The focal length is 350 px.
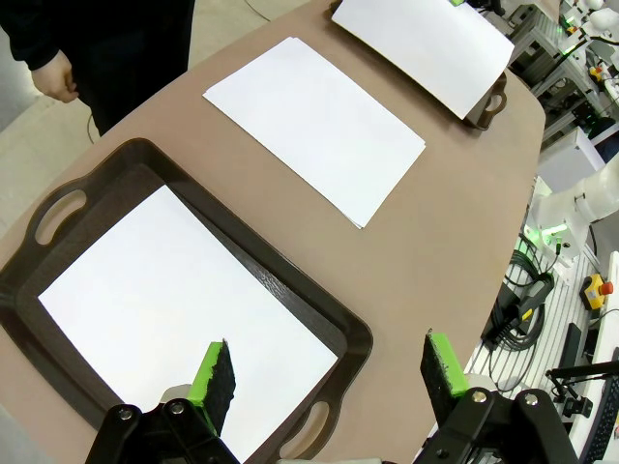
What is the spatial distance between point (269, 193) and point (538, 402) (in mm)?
399

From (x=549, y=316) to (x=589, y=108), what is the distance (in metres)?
1.790

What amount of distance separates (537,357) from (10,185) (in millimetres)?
1929

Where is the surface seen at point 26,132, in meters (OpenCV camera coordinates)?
(-1.275, -0.455, 1.157)

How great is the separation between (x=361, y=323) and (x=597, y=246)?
3.811 ft

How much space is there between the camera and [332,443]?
1.221 ft

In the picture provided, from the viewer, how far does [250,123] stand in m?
0.471

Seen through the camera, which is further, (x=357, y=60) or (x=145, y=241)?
(x=357, y=60)

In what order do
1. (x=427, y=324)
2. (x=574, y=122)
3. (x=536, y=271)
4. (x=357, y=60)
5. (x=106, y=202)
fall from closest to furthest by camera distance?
(x=106, y=202) → (x=427, y=324) → (x=357, y=60) → (x=536, y=271) → (x=574, y=122)

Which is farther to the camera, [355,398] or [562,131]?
[562,131]

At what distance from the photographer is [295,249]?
434mm

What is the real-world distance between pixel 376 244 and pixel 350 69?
319mm

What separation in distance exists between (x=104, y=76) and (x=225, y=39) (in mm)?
1266

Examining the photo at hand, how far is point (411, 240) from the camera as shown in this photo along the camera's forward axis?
49.3 cm

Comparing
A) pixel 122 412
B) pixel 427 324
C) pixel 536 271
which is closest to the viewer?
pixel 122 412

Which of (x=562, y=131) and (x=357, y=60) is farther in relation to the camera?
(x=562, y=131)

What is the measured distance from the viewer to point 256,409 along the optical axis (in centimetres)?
35.5

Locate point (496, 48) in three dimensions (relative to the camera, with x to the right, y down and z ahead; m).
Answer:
(0.335, -0.331, 0.501)

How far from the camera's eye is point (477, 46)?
1.658 ft

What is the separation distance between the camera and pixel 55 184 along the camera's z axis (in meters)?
0.359

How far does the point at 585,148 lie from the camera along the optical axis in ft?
5.377

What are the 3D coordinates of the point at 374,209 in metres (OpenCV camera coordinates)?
(0.092, -0.035, 0.488)

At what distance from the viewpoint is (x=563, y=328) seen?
29.56 inches
